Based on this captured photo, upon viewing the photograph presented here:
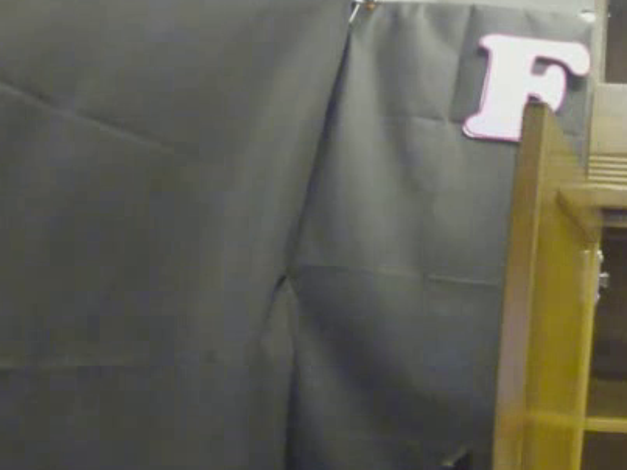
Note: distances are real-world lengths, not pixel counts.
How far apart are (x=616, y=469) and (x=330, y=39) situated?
147.8 cm

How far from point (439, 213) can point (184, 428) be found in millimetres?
825

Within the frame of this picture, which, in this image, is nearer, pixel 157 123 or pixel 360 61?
pixel 157 123

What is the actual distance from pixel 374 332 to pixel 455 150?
560 millimetres

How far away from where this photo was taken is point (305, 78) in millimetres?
1354

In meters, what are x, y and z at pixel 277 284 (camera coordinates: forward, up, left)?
(1.249, -0.132, 0.093)

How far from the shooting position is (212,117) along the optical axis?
1078mm

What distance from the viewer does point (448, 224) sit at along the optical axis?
3.921 ft

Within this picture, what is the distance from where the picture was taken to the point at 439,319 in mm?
1152

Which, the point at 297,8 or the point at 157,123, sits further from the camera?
the point at 297,8

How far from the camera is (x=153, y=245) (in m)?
0.954

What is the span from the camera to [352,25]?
146.4 centimetres

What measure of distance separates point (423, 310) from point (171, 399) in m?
0.640

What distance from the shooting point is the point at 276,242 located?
4.063 feet

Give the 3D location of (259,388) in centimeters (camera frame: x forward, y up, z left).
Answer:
(112.5, -38.4, 15.3)

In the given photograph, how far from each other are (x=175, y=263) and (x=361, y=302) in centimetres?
48.3

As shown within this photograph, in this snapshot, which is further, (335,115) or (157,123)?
(335,115)

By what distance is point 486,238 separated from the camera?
115.5cm

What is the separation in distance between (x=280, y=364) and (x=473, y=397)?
480 mm

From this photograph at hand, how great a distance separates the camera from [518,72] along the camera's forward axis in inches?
48.72

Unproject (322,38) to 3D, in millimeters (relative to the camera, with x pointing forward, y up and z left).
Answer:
(1417, 651, 30)
